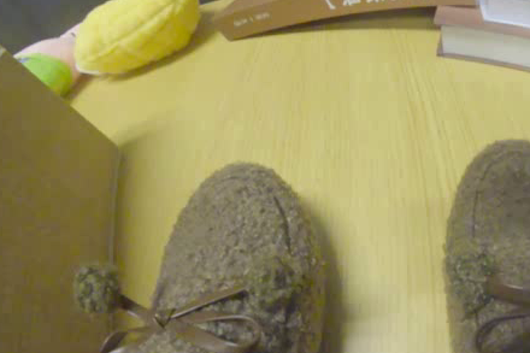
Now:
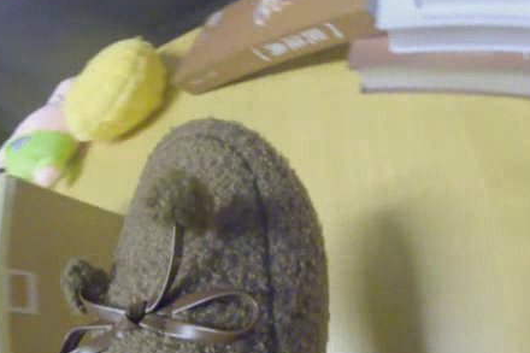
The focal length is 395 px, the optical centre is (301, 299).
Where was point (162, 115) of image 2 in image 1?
[186, 55]
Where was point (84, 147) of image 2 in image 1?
[83, 81]
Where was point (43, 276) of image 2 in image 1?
out of view
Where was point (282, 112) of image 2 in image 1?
[338, 60]
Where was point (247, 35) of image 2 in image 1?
out of view
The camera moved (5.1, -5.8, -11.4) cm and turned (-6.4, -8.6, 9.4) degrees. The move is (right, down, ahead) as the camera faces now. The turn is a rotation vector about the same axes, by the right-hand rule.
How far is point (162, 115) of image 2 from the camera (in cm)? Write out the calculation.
Same point in image 1: (186, 55)
Lens distortion: too large to triangulate
Depth by eye ≈ 46.6 cm
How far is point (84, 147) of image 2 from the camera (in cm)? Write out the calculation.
Same point in image 1: (83, 81)
Lens distortion: too large to triangulate
Depth by eye ≈ 54.9 cm
